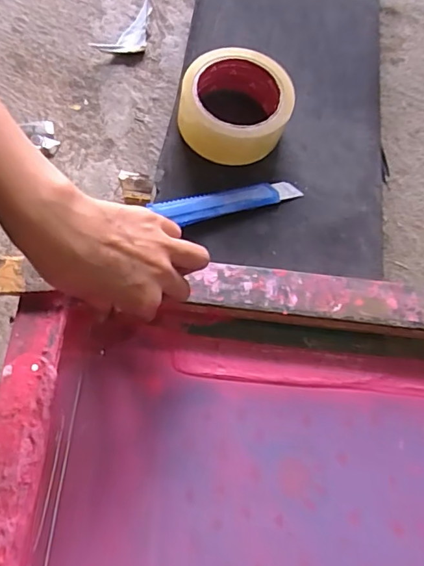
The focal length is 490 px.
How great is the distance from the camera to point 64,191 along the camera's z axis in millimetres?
272

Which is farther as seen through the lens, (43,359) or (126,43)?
(126,43)

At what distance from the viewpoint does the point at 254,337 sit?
397 millimetres

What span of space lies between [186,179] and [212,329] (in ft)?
0.454

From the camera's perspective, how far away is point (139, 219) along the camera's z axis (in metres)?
0.308

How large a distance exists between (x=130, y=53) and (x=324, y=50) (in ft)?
0.713

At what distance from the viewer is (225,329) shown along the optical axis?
0.396 metres

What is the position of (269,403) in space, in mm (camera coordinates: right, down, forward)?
(39, 83, 383)

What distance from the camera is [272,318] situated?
38.7cm

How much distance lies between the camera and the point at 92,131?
0.515 meters

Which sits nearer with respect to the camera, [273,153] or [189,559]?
[189,559]

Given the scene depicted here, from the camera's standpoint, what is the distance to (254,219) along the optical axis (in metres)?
0.429

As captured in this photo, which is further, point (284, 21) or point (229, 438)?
point (284, 21)

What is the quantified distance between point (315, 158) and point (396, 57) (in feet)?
0.768

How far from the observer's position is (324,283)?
394mm

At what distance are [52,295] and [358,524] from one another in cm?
25.3

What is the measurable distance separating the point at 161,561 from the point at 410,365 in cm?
22.3

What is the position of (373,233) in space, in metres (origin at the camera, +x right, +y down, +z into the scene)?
(0.136, -0.045, 0.438)

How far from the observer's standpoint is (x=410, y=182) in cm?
52.5

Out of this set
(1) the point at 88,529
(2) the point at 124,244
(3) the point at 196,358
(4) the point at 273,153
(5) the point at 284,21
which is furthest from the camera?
(5) the point at 284,21

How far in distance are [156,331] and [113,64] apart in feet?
1.101

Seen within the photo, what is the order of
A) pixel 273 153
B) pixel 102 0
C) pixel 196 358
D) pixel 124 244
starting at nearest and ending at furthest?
pixel 124 244, pixel 196 358, pixel 273 153, pixel 102 0

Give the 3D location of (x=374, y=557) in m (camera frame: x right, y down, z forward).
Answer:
(0.100, 0.169, 0.366)
